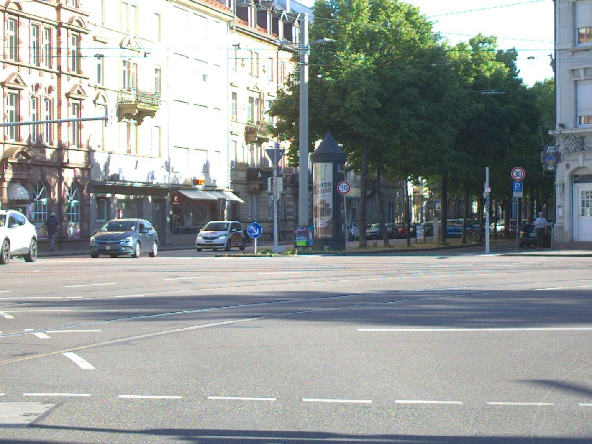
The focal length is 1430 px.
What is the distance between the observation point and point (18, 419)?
31.4 feet

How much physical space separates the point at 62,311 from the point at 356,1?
166 feet

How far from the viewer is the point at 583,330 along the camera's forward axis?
17.1 m

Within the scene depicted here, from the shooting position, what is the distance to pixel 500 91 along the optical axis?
79.1 meters

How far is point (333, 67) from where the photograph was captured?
68831 mm

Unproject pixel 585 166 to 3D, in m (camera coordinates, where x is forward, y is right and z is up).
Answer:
(58.94, 11.89, 2.27)

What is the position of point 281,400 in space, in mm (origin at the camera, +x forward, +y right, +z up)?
(10862, -109, -1347)

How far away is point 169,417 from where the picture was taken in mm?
10002

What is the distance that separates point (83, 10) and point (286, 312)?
57.5m

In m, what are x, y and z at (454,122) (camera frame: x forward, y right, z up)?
(76.10, 8.43, 5.24)

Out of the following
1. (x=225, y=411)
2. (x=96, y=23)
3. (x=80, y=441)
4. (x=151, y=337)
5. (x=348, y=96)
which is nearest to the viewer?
(x=80, y=441)

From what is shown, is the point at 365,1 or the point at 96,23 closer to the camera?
the point at 365,1

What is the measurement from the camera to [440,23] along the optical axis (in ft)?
228

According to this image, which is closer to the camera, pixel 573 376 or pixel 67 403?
pixel 67 403

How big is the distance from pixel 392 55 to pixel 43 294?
48.4 metres

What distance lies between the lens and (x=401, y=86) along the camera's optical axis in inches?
2703

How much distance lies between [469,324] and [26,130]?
53953mm

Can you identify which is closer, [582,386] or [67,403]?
[67,403]

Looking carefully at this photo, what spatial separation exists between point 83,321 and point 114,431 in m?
8.74

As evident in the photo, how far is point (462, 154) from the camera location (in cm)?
7933

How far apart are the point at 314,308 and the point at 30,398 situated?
31.8 feet

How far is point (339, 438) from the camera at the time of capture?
9209 millimetres

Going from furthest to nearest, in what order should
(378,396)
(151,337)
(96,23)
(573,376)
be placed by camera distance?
(96,23) > (151,337) > (573,376) > (378,396)
